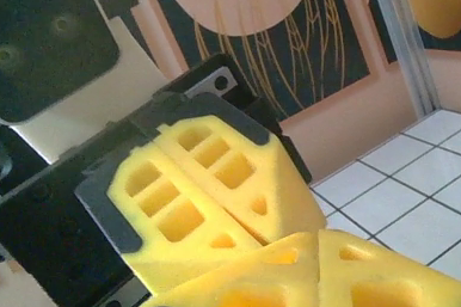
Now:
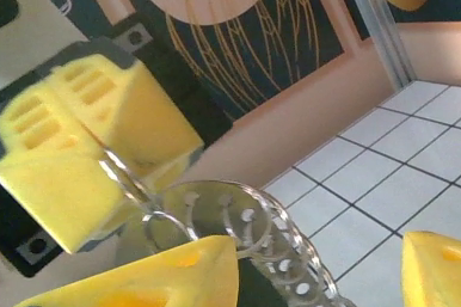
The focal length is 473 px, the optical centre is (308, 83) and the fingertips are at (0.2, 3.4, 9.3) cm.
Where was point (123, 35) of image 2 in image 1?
[208, 79]
